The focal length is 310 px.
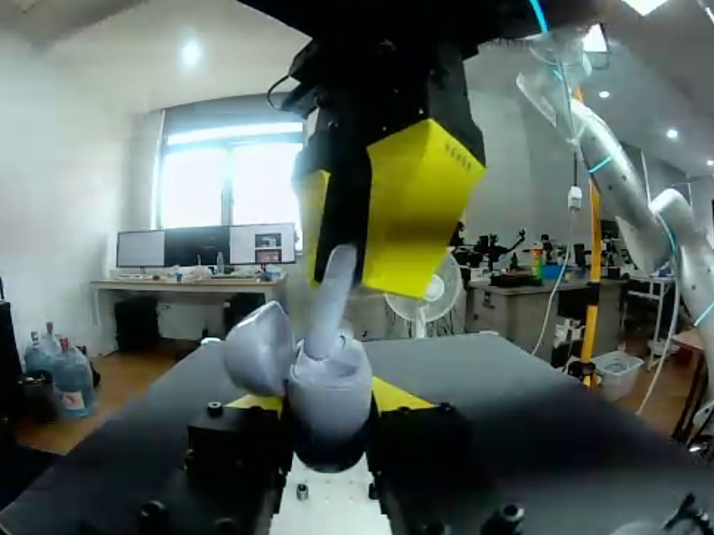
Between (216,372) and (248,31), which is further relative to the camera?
(248,31)

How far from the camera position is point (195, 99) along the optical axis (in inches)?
99.32

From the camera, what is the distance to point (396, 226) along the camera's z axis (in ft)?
0.222

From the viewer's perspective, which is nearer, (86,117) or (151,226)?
(86,117)

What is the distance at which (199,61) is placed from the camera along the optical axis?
191.8cm

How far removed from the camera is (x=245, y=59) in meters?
2.048

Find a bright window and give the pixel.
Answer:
(233,183)

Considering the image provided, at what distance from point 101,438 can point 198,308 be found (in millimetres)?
2658

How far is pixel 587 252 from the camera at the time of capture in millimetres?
2466

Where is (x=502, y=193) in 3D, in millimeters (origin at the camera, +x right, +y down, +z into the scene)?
(1471, -725, 2820)

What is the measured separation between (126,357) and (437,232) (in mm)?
2999

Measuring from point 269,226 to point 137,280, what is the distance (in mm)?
1205

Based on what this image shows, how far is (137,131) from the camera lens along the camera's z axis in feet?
8.386

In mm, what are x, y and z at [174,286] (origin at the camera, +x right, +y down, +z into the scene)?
(-1274, 141, 1915)

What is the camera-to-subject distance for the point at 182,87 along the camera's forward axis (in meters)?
2.240

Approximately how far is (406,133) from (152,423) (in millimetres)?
411

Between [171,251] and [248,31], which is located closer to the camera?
[248,31]

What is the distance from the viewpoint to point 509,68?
2.250 m
